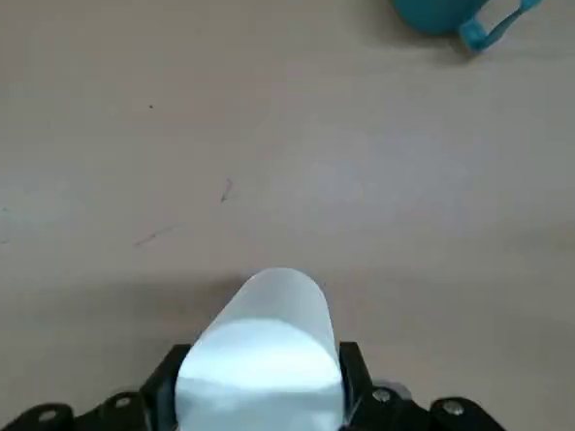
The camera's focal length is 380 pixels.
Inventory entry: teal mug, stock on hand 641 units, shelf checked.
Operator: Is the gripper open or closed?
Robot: Partly open, with a white object between its jaws
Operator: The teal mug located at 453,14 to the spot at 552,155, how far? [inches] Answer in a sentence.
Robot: The 3D distance between the teal mug located at 453,14 and the spot at 552,155 comes to 5.5 inches.
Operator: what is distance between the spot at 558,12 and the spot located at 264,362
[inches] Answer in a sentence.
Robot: Measured point to point, the spot at 558,12 and the spot located at 264,362 are 14.6 inches apart.
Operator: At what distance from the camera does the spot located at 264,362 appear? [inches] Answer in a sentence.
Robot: The spot located at 264,362 is at a depth of 4.6 inches.
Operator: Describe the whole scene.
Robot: A smooth, pale beige surface with a few small marks fills most of the view. A smooth white object sits between black gripper parts at the bottom, with a bright patch of light on it. Part of a teal mug with its handle shows at the top right.
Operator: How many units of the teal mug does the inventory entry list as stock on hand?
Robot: The entry lists 641 units on hand.
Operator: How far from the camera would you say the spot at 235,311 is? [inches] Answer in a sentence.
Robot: The camera is separated from the spot at 235,311 by 5.3 inches.
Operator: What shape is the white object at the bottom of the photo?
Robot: It looks like a cylinder with a rounded far end.
